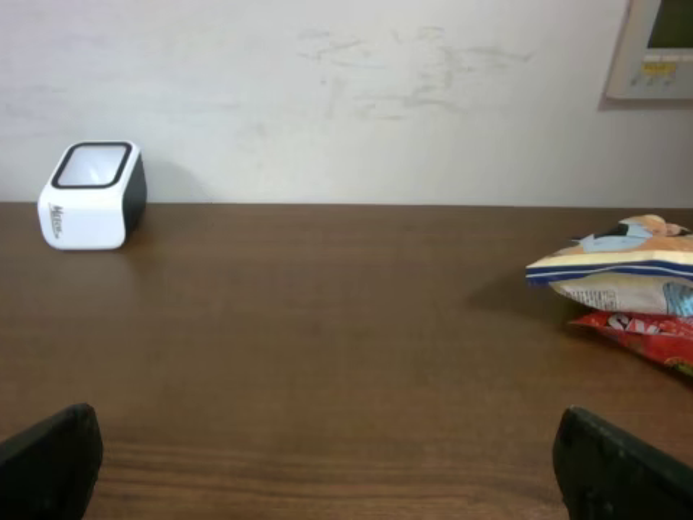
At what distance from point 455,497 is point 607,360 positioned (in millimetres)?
184

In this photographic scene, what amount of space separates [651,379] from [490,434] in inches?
5.69

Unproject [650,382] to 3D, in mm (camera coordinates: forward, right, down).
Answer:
(353, 223, 90)

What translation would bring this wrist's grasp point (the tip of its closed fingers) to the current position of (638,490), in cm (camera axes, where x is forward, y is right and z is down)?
(-2.2, 4.9, 0.0)

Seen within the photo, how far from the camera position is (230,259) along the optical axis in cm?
49.5

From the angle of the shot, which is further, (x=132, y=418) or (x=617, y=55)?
(x=617, y=55)

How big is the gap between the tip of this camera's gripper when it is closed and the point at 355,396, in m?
0.245

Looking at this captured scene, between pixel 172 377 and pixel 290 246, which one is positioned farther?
pixel 290 246

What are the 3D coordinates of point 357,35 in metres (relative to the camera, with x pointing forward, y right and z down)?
(0.528, 0.012, -0.254)

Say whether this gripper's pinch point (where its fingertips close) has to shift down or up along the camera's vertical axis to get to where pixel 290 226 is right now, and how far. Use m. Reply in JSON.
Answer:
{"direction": "up", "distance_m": 0.076}

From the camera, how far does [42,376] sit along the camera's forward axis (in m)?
0.338

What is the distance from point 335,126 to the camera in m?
0.579

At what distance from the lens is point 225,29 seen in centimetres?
52.3

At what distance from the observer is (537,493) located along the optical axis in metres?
0.271

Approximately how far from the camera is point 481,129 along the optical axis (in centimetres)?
58.3

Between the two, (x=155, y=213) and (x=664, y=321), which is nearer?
(x=664, y=321)

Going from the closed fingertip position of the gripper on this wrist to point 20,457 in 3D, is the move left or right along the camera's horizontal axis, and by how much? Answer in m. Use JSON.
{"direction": "left", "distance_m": 0.045}

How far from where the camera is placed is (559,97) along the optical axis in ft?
1.856

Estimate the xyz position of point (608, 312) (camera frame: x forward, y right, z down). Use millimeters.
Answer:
(364, 199, 40)

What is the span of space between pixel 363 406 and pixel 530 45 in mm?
450

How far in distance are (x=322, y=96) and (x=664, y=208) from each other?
479mm

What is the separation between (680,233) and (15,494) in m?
0.387

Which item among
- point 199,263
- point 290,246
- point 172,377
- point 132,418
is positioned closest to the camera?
point 132,418

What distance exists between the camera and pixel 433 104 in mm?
568

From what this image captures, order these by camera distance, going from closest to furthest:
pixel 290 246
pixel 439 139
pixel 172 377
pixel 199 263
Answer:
1. pixel 172 377
2. pixel 199 263
3. pixel 290 246
4. pixel 439 139

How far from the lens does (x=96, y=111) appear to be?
56.4 centimetres
